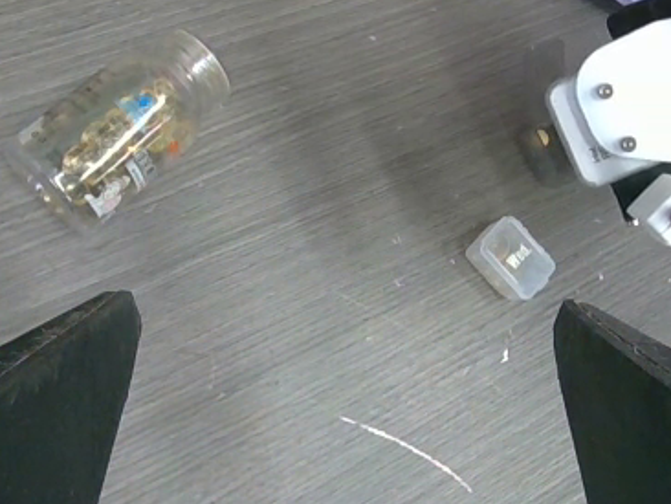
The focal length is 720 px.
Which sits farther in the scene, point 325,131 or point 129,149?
point 325,131

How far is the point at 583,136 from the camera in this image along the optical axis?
0.25 metres

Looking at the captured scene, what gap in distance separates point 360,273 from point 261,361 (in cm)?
6.7

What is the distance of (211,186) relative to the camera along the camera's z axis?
353mm

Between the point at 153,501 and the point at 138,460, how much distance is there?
19 mm

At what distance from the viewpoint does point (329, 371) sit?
1.164ft

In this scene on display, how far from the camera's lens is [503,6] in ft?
1.39

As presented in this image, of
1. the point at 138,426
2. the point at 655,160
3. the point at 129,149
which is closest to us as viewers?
the point at 655,160

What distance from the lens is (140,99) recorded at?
0.986 feet

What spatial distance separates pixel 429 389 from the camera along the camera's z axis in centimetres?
36.8

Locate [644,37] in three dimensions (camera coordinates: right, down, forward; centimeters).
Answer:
(10.7, -7.4, 24.2)

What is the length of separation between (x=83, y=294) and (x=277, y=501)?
0.428ft

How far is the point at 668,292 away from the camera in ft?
1.39

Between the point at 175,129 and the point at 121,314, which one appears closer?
the point at 121,314

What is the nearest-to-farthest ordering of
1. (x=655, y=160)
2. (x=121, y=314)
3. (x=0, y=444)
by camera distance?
(x=0, y=444), (x=121, y=314), (x=655, y=160)

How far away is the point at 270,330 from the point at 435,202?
11.4 centimetres

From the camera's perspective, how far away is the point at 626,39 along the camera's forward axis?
0.24m

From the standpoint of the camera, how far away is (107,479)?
0.32 m

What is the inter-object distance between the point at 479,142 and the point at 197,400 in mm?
206

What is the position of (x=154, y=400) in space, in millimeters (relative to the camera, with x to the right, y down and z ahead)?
(-81, 67, 328)

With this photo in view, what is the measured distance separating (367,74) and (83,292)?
18.5 cm

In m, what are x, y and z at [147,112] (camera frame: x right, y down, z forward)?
(-0.079, -0.059, 0.302)
